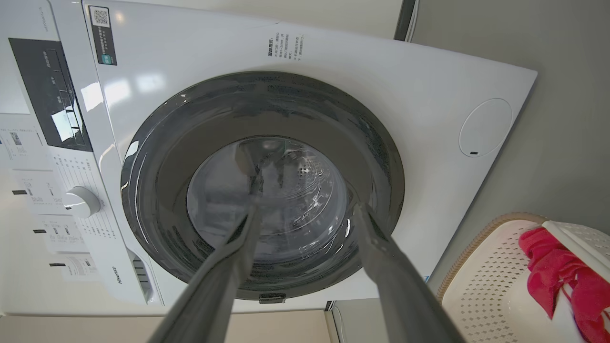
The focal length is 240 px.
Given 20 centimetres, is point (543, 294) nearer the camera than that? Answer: No.
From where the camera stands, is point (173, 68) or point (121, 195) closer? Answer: Point (173, 68).
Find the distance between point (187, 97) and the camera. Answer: 26.0 centimetres.
